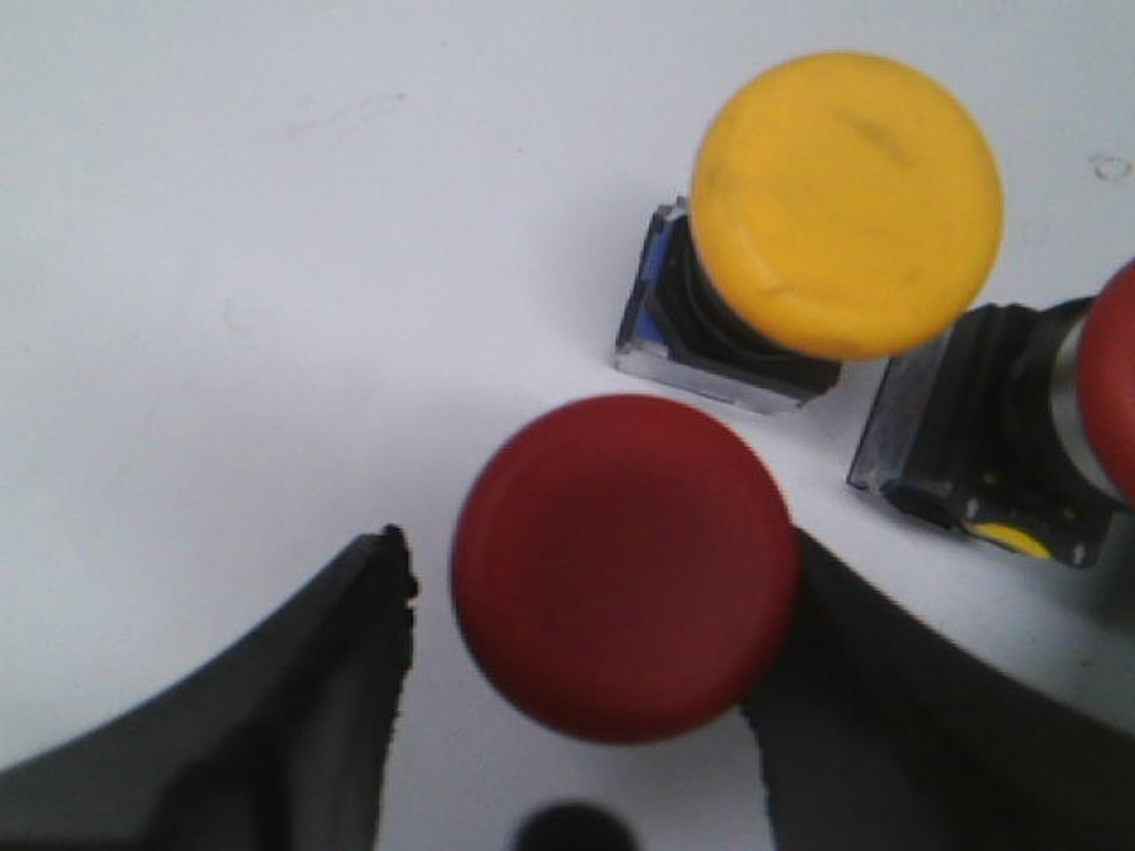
Input: If the yellow button located at 845,194 were stacked directly on top of the large red button located at 625,548, which way would the yellow button located at 845,194 have to shift sideways in the image: right or left?
Output: left
Input: On which side should I place a label so it stays clear of the yellow button located at 845,194, right or left?
Output: left
